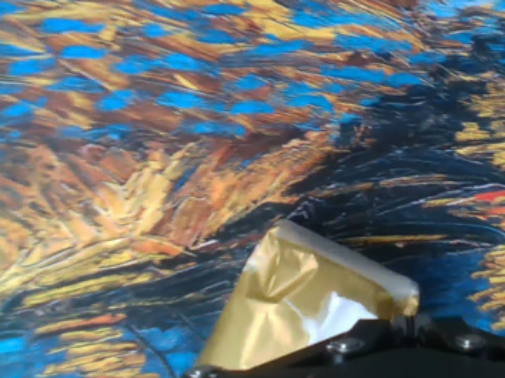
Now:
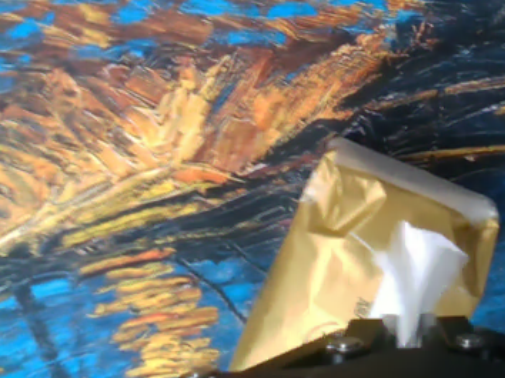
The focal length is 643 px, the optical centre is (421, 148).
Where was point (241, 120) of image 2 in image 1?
[198, 199]
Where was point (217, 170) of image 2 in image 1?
[172, 243]
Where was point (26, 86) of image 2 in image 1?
[12, 158]
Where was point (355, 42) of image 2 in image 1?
[304, 137]
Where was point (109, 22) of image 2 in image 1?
[92, 108]
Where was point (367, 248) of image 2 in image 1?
[297, 314]
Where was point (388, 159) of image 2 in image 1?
[326, 239]
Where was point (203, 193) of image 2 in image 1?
[157, 264]
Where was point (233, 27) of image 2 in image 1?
[200, 119]
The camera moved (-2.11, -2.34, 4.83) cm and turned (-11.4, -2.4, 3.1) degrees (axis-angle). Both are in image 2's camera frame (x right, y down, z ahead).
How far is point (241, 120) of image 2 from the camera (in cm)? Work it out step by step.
Match in image 1: (198, 199)
Lens distortion: small
Without the rotation = (198, 199) rotated by (11.4, 2.4, -3.1) degrees = (227, 82)
Disparity in y = 82 - 120 = -38 px
Pixels from centre = 82 - 148 = -66 px
Depth = (focal length · move down - pixels from centre · move ahead) / disparity = (643 · (-2.34) - (-66) · 4.83) / (-38) = (-1504.62 - (-318.78)) / (-38) = -1185.84 / (-38) = 31.2 cm
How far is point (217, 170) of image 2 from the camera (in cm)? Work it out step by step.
Match in image 1: (172, 243)
Lens distortion: small
Without the rotation = (172, 243) rotated by (11.4, 2.4, -3.1) degrees = (207, 126)
Disparity in y = 126 - 170 = -44 px
Pixels from centre = 126 - 148 = -22 px
Depth = (focal length · move down - pixels from centre · move ahead) / disparity = (643 · (-2.34) - (-22) · 4.83) / (-44) = (-1504.62 - (-106.26)) / (-44) = -1398.36 / (-44) = 31.8 cm
